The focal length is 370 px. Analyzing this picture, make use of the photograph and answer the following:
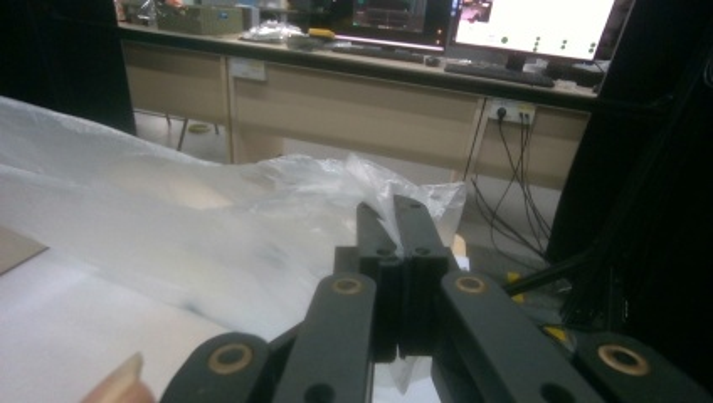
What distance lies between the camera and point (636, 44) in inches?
39.36

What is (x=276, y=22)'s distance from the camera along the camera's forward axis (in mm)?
1970

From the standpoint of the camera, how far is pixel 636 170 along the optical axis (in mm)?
1073

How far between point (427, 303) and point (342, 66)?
4.267 feet

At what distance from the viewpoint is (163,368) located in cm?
31.5

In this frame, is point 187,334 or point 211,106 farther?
point 211,106

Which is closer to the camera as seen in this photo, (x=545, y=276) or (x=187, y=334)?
(x=187, y=334)

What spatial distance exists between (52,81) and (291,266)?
1.626m

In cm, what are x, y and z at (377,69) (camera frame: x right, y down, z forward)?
(7.2, -44.5, 122.7)

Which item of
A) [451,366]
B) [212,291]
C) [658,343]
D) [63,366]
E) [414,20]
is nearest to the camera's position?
[451,366]

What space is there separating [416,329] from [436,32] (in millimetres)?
1977

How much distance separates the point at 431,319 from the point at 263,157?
2.264 m

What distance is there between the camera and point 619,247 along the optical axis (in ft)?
3.757

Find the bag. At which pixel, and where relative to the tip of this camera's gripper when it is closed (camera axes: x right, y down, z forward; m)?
[209, 234], offset (-0.081, 0.009, 0.067)

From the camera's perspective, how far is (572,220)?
1.284 metres

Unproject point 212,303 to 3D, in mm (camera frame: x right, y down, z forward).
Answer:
(-69, 49, 176)

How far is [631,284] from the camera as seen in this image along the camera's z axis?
1.161 meters

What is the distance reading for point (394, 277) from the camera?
0.081 m
